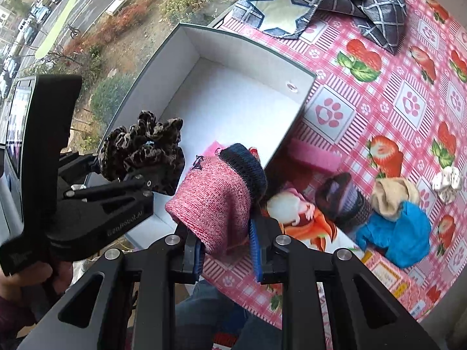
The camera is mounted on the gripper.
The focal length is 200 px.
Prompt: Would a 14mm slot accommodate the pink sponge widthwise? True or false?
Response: false

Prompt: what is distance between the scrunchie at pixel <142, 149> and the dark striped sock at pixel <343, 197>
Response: approx. 224mm

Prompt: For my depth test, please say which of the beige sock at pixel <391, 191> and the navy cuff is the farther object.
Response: the beige sock

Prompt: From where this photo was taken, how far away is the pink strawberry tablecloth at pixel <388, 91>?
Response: approx. 248mm

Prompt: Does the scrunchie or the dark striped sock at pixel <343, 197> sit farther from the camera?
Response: the dark striped sock

